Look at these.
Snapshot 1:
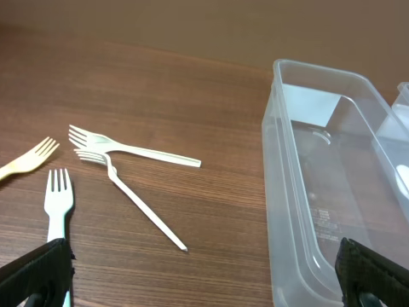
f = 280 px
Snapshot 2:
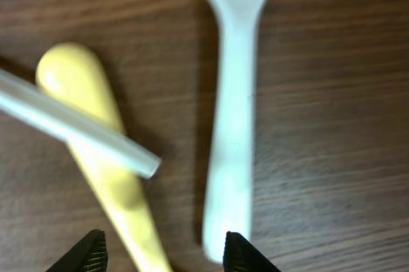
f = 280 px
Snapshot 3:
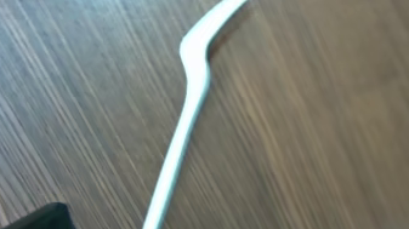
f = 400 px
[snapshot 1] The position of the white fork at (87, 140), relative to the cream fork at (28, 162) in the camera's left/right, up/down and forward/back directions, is 46 millimeters right, 26 millimeters up and 45 millimeters forward.
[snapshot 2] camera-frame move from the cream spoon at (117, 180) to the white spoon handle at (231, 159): 46 millimeters right, 8 millimeters up and 11 millimeters forward
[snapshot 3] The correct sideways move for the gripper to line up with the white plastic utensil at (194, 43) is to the left.
